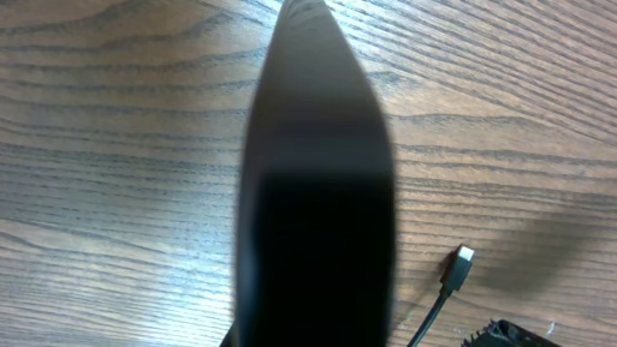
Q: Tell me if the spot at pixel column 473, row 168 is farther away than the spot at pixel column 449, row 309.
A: no
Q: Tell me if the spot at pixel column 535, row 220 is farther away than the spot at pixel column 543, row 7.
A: yes
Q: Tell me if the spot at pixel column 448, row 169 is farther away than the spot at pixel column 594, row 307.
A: no
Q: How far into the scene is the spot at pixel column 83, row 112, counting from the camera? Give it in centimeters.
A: Estimated at 16.5 cm.
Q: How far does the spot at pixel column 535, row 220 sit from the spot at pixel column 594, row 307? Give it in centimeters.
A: Roughly 11.7 cm.
